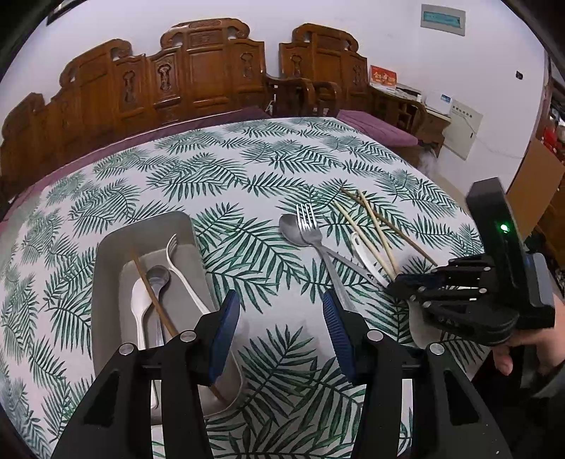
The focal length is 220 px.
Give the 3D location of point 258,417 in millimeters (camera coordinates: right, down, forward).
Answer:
(-20, 151, 139)

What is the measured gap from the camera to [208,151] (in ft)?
1.486

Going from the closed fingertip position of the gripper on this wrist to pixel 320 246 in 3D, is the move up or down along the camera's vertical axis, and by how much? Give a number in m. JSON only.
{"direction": "up", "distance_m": 0.026}

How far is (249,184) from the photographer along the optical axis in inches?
14.30

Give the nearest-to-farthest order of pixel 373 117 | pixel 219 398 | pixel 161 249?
1. pixel 219 398
2. pixel 161 249
3. pixel 373 117

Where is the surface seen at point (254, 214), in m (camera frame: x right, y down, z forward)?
(-0.039, -0.037, 0.309)

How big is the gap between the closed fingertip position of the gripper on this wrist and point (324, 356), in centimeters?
9.9

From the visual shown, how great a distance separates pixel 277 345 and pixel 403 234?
0.245m

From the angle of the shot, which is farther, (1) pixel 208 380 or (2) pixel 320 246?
(2) pixel 320 246

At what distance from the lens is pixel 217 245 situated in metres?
0.267

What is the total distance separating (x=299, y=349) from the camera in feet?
0.608

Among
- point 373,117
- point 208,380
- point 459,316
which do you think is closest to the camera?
point 208,380

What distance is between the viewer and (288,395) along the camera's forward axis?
155 millimetres

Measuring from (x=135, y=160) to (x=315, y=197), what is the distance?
46.3 cm

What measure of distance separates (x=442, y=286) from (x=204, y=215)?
31.6cm

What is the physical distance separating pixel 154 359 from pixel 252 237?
8.70 inches

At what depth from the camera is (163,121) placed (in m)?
0.958

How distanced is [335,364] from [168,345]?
0.161 metres

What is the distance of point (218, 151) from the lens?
0.450 metres

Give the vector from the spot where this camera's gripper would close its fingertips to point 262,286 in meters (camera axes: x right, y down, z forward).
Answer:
(-0.021, 0.015, 0.101)

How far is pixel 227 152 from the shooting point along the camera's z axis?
44.8 centimetres

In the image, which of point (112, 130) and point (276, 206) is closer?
point (276, 206)

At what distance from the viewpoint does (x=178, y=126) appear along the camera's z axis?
927 mm

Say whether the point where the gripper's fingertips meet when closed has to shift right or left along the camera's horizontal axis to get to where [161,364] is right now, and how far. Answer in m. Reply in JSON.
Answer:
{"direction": "left", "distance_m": 0.042}

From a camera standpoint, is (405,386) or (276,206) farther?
(276,206)

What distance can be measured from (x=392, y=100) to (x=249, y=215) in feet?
4.785

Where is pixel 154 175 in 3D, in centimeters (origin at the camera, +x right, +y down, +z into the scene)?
(-26.7, -13.6, 38.4)
